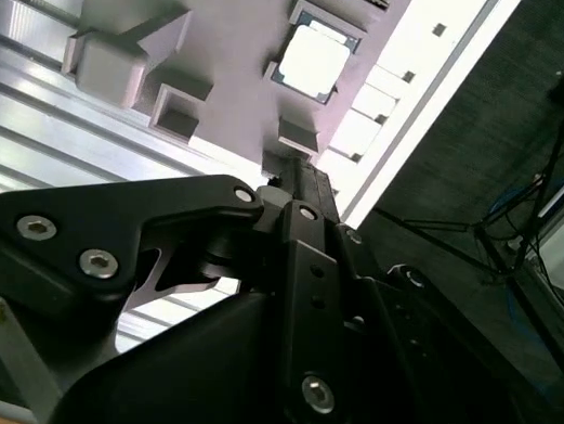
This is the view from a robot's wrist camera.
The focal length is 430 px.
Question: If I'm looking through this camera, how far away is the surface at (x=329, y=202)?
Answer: Roughly 15.1 centimeters.

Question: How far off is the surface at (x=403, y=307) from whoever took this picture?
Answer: Roughly 9.8 centimeters.

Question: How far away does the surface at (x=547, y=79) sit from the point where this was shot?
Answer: Roughly 116.5 centimeters.

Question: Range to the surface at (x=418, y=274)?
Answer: Roughly 12.7 centimeters.

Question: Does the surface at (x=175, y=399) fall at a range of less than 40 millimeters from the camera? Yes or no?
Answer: No.

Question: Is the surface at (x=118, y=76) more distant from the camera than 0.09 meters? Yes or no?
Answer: Yes.

